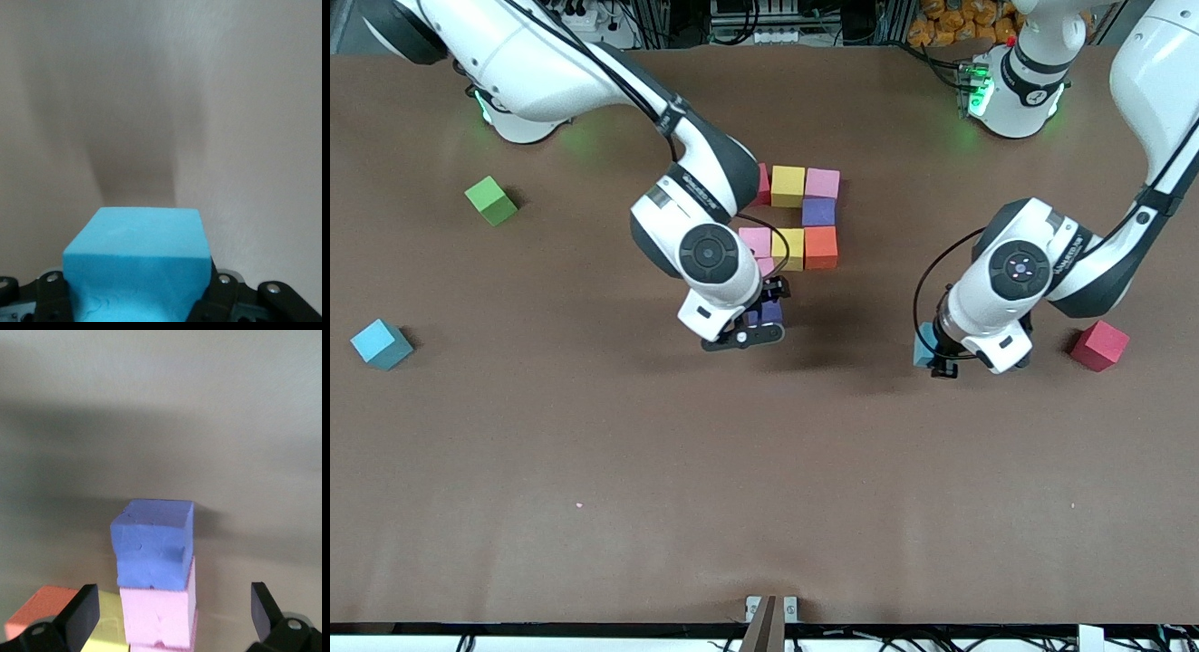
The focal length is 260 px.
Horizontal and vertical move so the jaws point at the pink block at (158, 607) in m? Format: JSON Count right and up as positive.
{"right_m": -0.018, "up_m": -0.049}
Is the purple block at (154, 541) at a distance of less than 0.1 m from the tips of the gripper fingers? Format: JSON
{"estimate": true}
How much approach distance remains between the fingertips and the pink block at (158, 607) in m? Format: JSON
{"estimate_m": 0.057}
